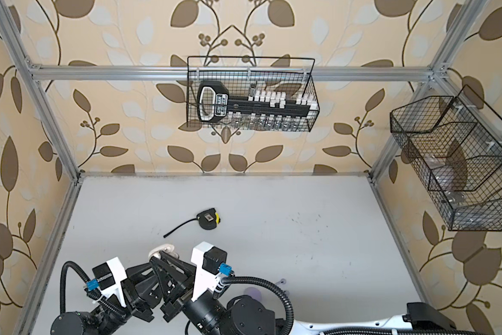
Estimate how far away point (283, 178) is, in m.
1.219
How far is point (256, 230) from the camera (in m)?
1.065
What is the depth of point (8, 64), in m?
0.885
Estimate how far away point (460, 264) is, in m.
0.851
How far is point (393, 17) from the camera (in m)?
0.831
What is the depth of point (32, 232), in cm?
99.7
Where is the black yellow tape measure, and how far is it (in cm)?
(209, 218), 105.1 cm
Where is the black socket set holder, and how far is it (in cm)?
(264, 110), 84.4 cm
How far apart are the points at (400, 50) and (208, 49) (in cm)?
54.7
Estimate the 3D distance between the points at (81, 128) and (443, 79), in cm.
113.4
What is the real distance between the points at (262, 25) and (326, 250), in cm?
69.5
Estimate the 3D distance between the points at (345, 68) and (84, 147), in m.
0.912
